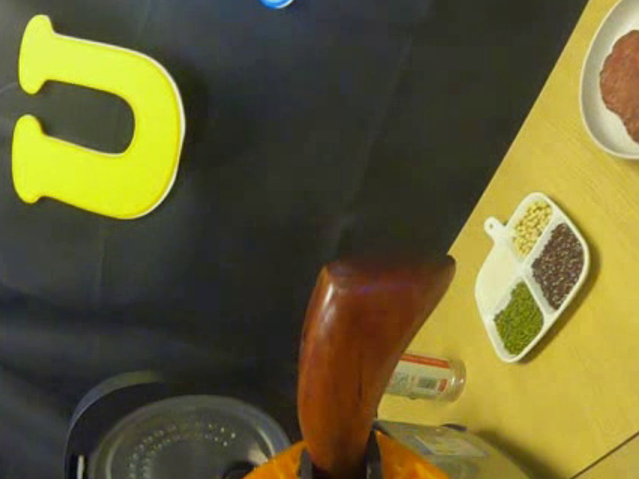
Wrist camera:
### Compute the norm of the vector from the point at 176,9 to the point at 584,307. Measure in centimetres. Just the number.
66.8

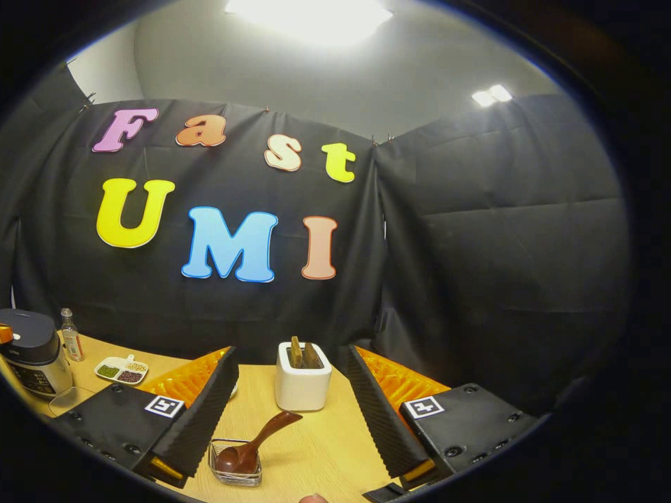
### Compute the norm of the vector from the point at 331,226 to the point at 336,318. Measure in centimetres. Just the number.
49.4

